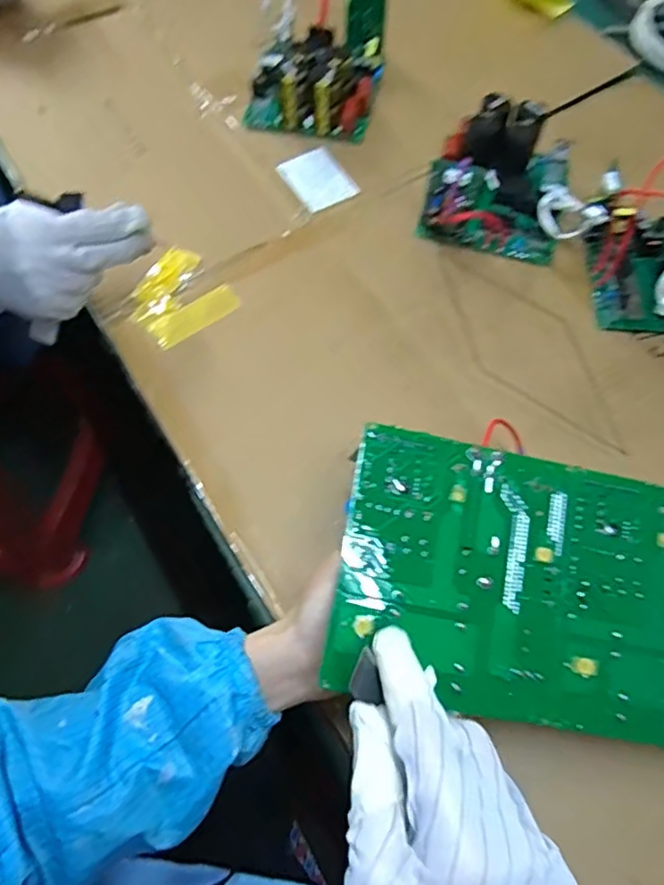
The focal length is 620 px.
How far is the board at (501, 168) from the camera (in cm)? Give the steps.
Opposite edges: (527, 99), (491, 253)
True span ≈ 13.8 cm
Apparent span = √((527 − 491)² + (253 − 99)²) = 158 px
Distance from the camera = focal length × true span / apparent span = 620 × 13.8 / 158 = 54.2 cm
